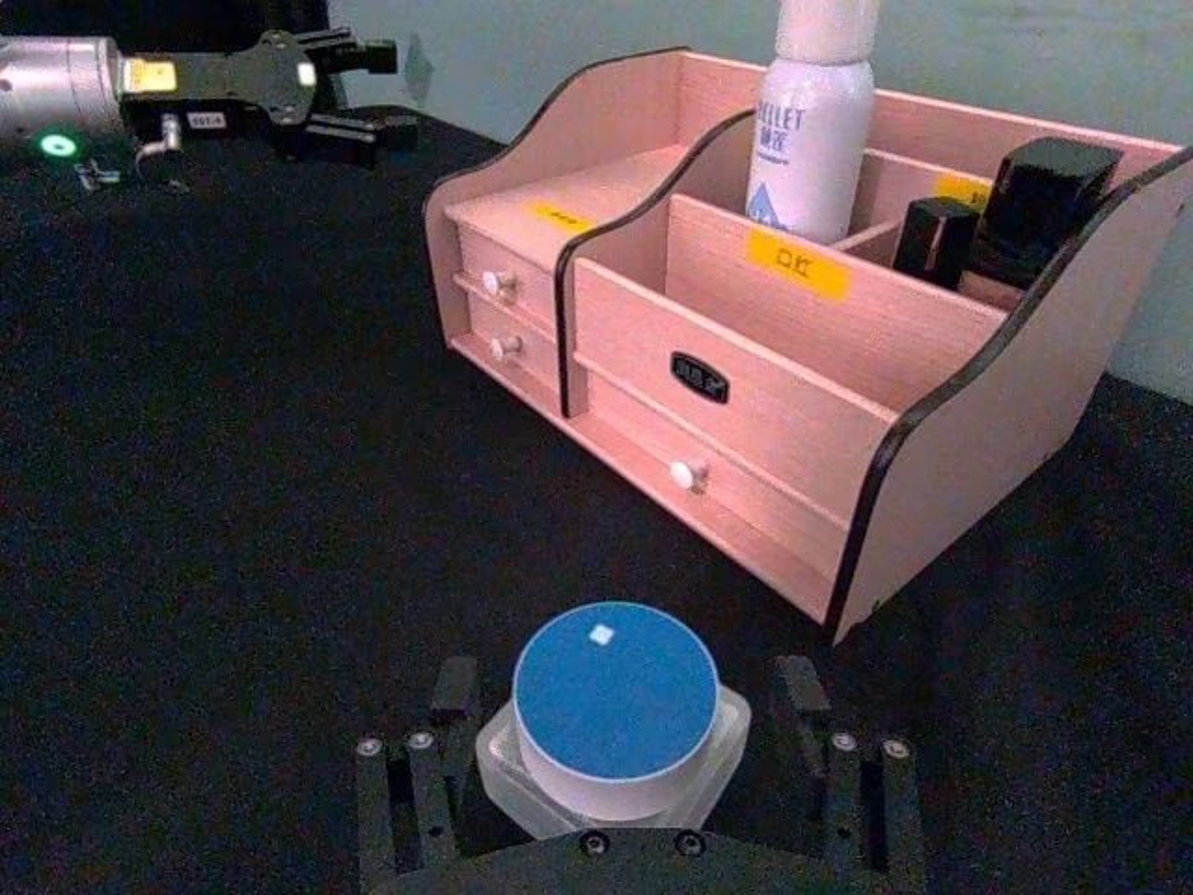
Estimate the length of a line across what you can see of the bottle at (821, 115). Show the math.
Physical size ≈ 4.3 cm
Edge pixels: (759, 103), (869, 125)
Apparent size = √((869 - 759)² + (125 - 103)²) = 112 px
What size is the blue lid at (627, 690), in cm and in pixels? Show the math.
Physical size ≈ 5.2 cm
Edge pixels: (515, 690), (718, 690)
Apparent size = 718 - 515 = 203 px
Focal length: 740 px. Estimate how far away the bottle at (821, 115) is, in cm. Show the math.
Depth = focal length × physical size / apparent size = 740 × 4.3 / 112 = 28.4 cm
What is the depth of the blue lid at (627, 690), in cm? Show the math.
Depth = focal length × physical size / apparent size = 740 × 5.2 / 203 = 19.0 cm
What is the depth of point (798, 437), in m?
0.253
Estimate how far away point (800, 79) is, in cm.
27.0
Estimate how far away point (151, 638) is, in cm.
27.4
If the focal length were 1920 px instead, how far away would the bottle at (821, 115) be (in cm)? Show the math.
Depth = focal length × physical size / apparent size = 1920 × 4.3 / 112 = 73.7 cm
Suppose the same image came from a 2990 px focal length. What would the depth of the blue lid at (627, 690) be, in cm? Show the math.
Depth = focal length × physical size / apparent size = 2990 × 5.2 / 203 = 76.6 cm
